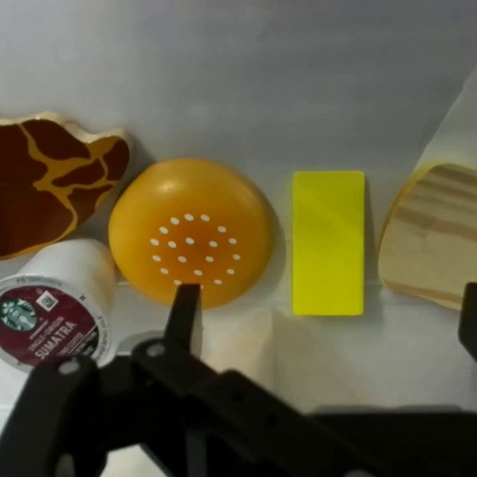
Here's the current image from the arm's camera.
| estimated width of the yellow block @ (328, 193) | 30 millimeters. |
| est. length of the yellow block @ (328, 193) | 62 millimeters. |
